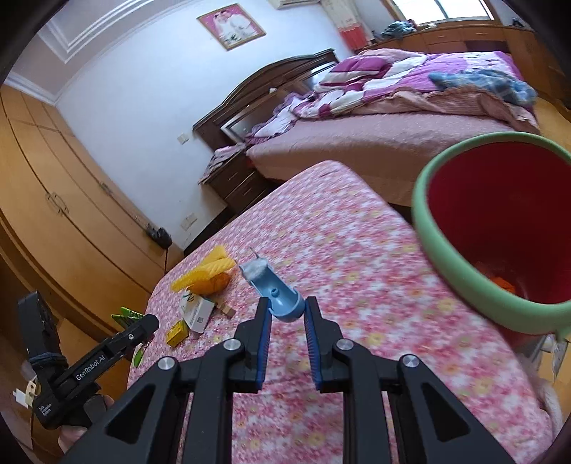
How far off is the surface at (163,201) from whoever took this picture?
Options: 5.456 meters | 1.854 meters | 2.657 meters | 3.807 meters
1.854 meters
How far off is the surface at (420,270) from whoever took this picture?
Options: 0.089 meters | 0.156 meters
0.156 meters
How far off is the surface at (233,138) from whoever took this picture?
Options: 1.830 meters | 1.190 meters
1.830 meters
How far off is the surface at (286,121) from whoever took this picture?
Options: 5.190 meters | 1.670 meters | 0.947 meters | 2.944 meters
1.670 meters
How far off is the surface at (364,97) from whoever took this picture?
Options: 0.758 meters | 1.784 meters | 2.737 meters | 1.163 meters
0.758 meters
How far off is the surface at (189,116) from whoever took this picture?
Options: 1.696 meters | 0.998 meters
1.696 meters
